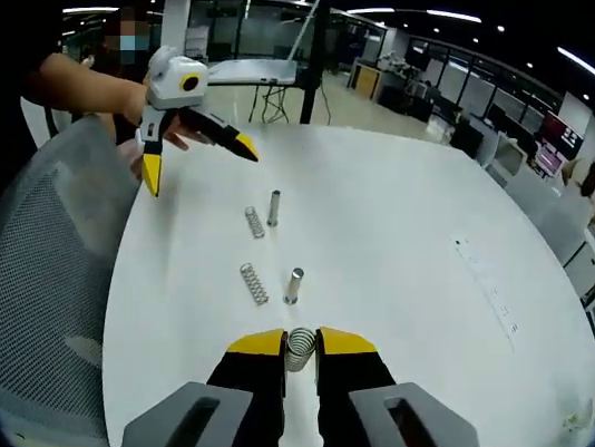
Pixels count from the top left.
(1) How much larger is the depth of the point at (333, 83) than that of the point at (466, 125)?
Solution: approximately 148.9 centimeters
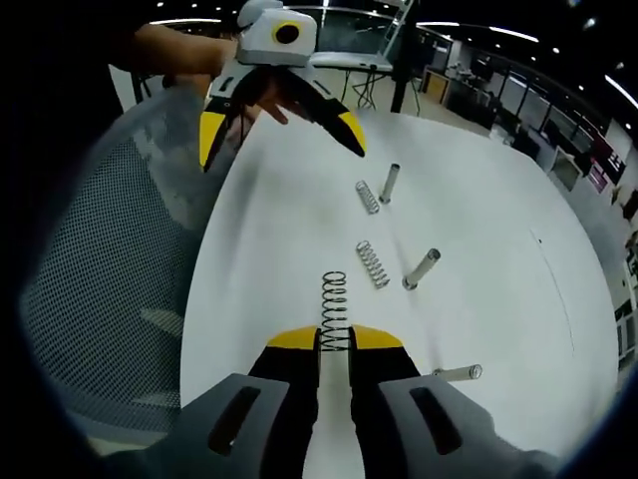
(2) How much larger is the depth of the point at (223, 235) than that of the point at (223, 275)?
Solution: approximately 3.2 centimeters
